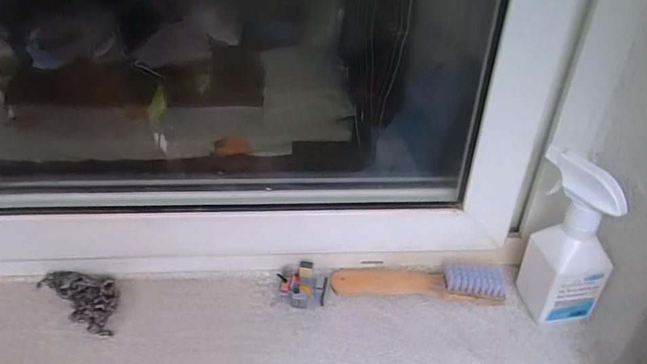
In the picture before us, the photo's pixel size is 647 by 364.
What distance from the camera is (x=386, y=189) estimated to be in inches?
22.09

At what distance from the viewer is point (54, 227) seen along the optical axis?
0.507 m

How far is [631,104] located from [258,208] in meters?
0.412

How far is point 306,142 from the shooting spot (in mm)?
1739

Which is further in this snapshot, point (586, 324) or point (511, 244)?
point (511, 244)

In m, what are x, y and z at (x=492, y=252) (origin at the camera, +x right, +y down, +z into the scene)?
(0.212, 0.089, 0.582)

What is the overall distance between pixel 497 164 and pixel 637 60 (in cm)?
16.7

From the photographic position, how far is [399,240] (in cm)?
55.4

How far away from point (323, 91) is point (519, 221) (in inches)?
50.57

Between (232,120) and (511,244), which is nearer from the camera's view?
(511,244)

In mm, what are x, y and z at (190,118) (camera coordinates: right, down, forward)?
(-524, -250, 1839)

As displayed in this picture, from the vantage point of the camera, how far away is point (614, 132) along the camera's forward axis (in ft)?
1.661

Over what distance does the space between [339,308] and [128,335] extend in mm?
235

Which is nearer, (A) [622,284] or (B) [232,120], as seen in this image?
(A) [622,284]

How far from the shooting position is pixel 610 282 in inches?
19.46

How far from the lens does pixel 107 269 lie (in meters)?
0.554

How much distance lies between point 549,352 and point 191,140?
141.9 cm

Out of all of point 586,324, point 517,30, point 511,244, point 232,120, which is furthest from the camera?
point 232,120

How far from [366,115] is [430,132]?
0.646 m

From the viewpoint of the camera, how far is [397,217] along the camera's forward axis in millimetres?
540

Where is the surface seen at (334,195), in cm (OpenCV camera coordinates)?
(1.3, 1.7, 55.7)

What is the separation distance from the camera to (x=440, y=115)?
3.560 ft

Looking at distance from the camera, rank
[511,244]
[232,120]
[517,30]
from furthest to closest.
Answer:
1. [232,120]
2. [511,244]
3. [517,30]
